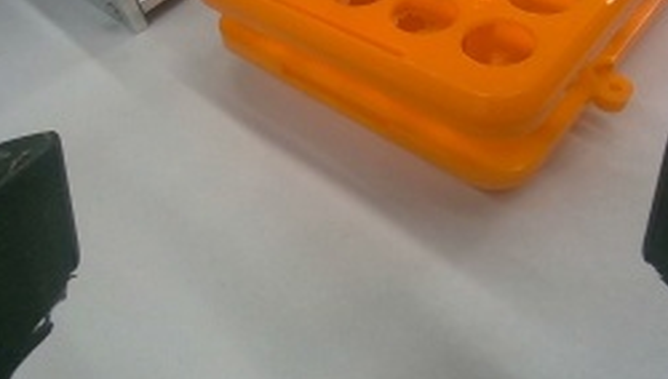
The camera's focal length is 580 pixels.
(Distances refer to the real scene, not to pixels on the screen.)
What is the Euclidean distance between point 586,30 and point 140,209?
0.143m.
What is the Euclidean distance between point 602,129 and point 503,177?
0.050m.
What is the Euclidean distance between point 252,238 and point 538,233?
0.084m.
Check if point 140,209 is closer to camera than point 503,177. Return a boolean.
False
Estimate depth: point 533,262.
0.163m.
